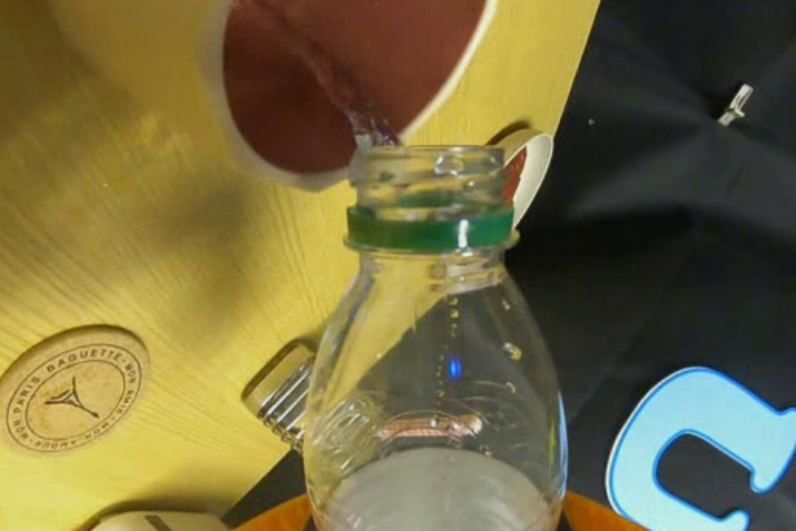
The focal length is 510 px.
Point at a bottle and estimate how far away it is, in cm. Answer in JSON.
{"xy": [432, 408], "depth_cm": 9.2}
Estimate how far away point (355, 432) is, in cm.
9.5
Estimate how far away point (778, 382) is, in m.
0.661
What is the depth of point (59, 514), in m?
0.226
